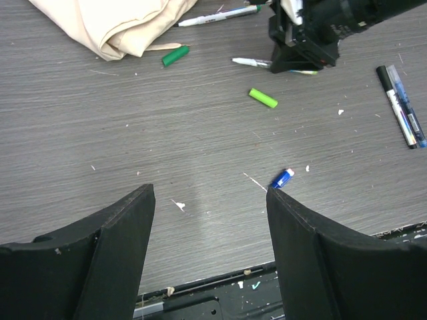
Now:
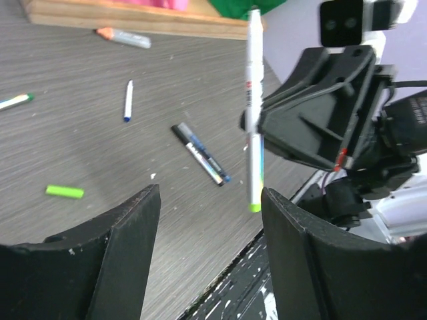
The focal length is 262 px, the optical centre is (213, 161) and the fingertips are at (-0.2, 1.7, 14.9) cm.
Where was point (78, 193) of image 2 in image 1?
[272, 103]
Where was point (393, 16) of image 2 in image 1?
out of view
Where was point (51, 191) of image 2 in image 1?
[253, 94]
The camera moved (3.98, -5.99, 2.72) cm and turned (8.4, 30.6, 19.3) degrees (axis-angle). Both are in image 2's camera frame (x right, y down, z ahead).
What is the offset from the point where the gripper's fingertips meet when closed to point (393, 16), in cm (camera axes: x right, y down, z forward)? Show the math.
In image 1: out of view, so can't triangulate
Depth by eye ≈ 21.7 cm
Right of the camera ≈ 15.1 cm
Down from the camera ≈ -12.2 cm
Offset = (right, down, depth) − fingertips = (15.1, -12.2, 21.7) − (-0.2, 1.7, 14.9) = (15.3, -13.9, 6.8) cm
If I closed now, would that point be between the fingertips? no
